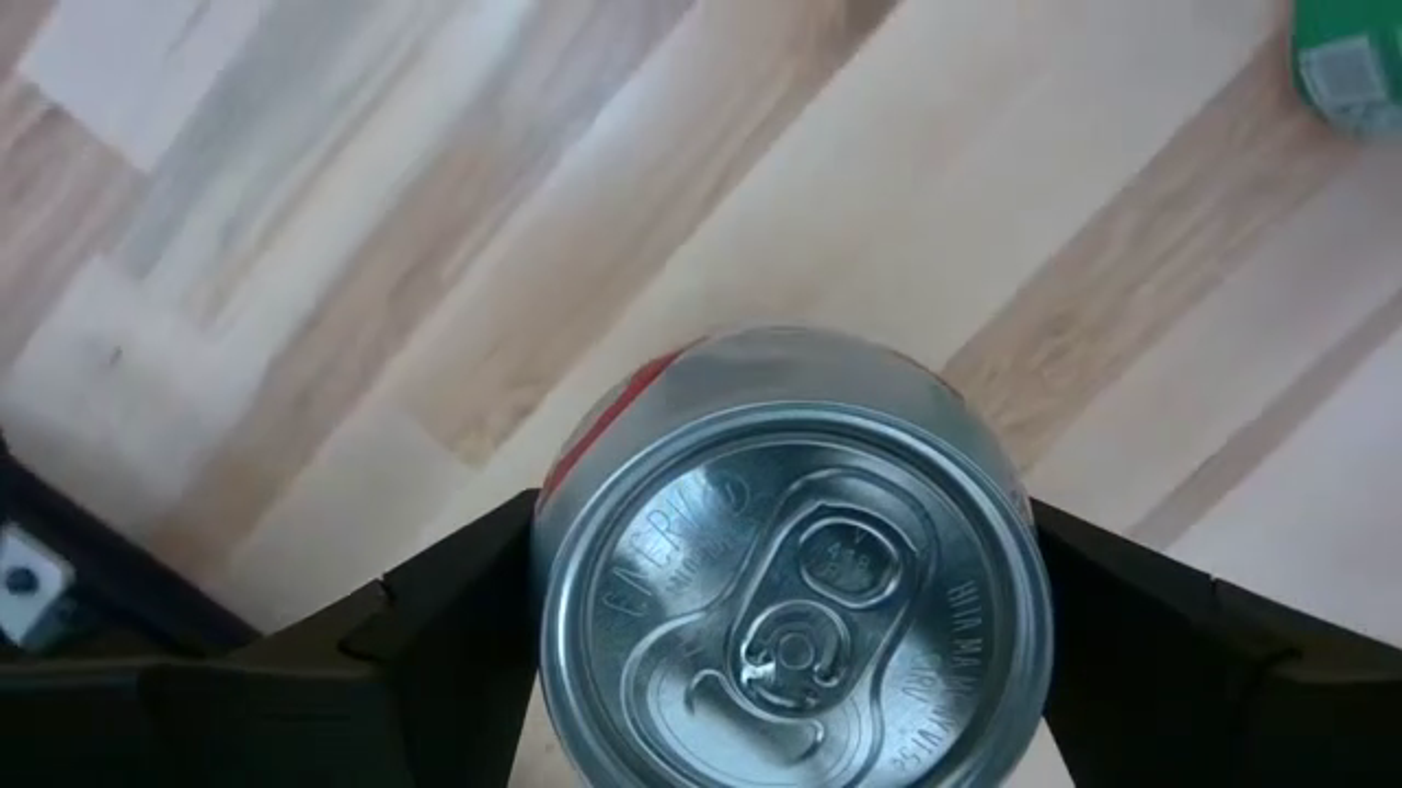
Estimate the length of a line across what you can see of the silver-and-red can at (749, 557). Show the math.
Real size: about 6.3 cm
Opposite edges: (531, 557), (1041, 557)
Size in pixels = 1041 - 531 = 510 px
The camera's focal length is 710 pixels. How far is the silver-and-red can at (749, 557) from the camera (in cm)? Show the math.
Distance = focal length * real size / size in pixels = 710 * 6.3 / 510 = 8.8 cm
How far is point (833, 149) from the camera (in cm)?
21.7
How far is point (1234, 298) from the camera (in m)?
0.238
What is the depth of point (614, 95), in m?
0.209
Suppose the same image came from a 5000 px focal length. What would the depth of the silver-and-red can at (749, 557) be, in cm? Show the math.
Distance = focal length * real size / size in pixels = 5000 * 6.3 / 510 = 61.8 cm
